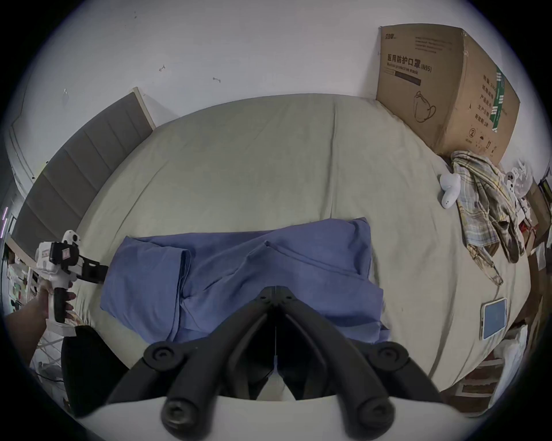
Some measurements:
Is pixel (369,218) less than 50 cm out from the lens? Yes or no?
Yes
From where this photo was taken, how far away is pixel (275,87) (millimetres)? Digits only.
719
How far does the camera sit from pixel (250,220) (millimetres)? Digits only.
262
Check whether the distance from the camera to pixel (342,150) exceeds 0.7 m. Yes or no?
No
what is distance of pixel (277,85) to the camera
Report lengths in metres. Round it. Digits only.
0.71
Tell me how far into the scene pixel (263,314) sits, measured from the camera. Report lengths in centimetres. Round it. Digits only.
7
